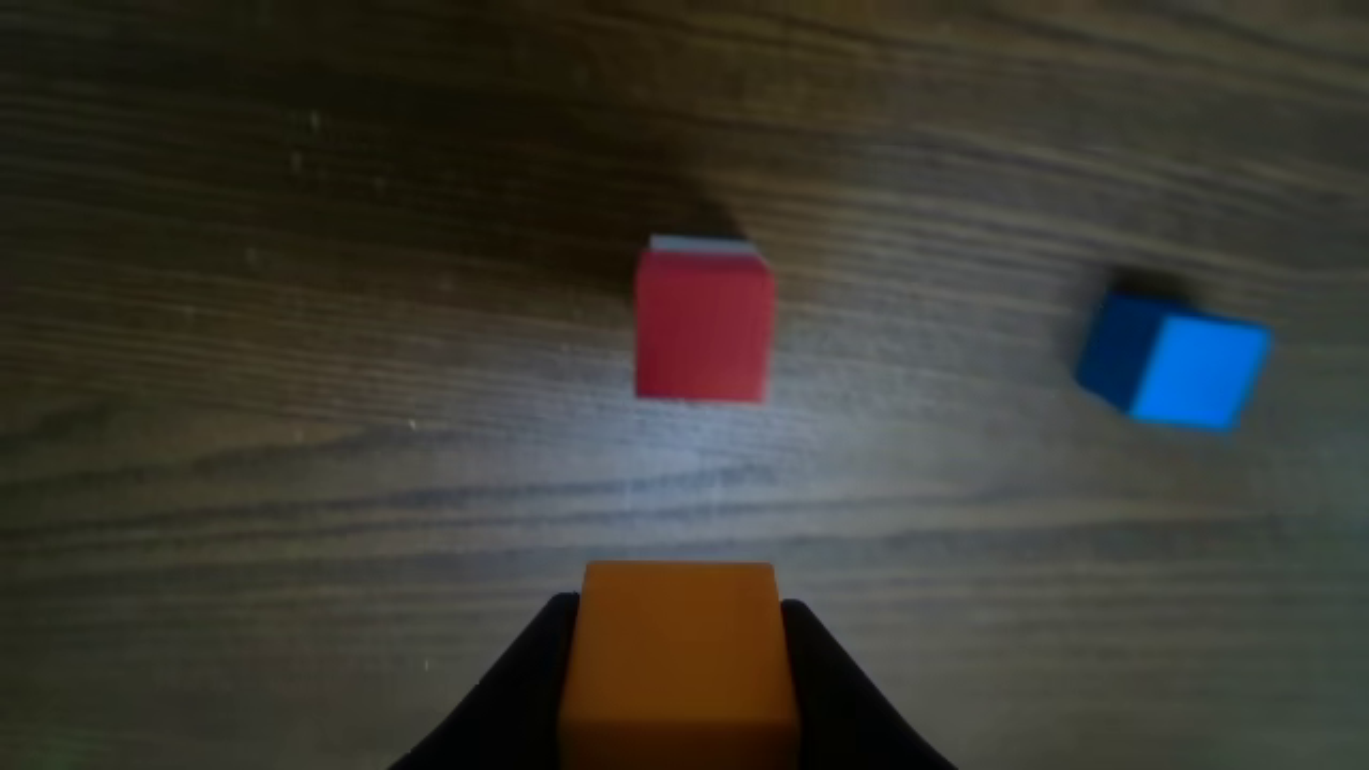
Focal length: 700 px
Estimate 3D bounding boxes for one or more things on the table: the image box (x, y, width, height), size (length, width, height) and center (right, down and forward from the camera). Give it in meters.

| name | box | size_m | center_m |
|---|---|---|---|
| red block | [635, 235, 139, 167] | [0.027, 0.025, 0.055] | [0.003, -0.019, 0.156] |
| blue cube | [1076, 293, 195, 137] | [0.029, 0.027, 0.027] | [0.121, -0.008, 0.179] |

